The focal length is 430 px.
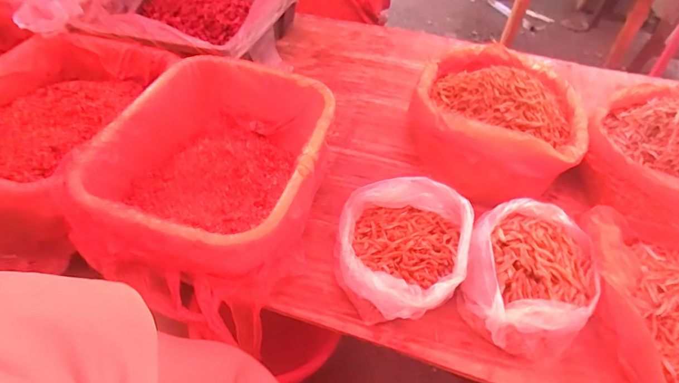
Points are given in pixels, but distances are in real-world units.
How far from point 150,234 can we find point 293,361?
362 millimetres

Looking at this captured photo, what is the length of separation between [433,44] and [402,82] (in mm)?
207

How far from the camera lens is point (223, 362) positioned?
1.180ft

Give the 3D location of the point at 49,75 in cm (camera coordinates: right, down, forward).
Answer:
(-56.3, -22.6, 83.9)

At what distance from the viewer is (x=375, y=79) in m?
1.011

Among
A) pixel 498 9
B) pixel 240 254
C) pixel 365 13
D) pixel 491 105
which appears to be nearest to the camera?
pixel 240 254

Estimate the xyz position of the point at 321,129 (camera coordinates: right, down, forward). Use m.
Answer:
(-0.028, -0.097, 0.670)

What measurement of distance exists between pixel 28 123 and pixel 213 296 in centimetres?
44.4

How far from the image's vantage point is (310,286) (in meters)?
0.638

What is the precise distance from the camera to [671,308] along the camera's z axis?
22.38 inches

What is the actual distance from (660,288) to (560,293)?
0.436 ft

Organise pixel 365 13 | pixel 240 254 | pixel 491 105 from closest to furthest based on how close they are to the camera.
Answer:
pixel 240 254, pixel 491 105, pixel 365 13

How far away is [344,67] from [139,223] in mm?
666

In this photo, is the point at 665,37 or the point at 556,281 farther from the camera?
the point at 665,37

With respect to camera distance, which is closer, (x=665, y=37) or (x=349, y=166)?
(x=349, y=166)

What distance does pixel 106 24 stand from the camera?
0.867 m

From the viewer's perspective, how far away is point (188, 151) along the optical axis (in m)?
0.743

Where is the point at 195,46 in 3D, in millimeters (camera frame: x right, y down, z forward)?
(-267, -269, 799)

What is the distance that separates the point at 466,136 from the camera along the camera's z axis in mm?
705

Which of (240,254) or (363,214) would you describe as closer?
(240,254)

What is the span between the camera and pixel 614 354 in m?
0.584

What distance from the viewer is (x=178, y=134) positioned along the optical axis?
0.769 meters

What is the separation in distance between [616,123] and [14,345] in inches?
36.36
